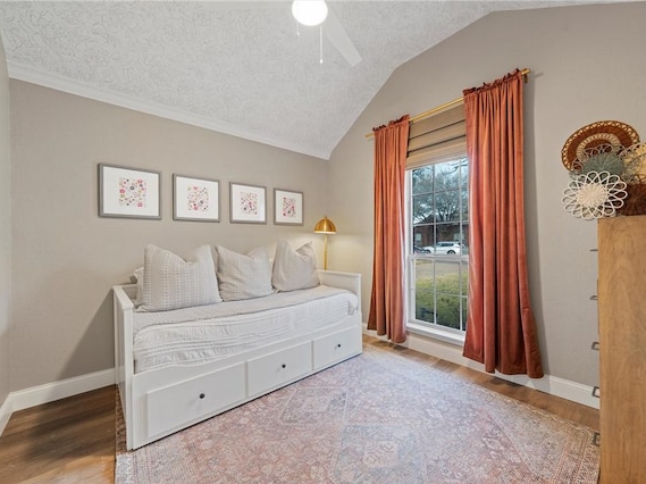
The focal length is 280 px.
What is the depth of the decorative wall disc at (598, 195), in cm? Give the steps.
Endpoints: (562, 194), (627, 194)
Physical span ≈ 31.6 cm
Apparent span = 627 − 562 = 65 px
Distance = focal length × physical span / apparent span = 280 × 31.6 / 65 = 136.1 cm
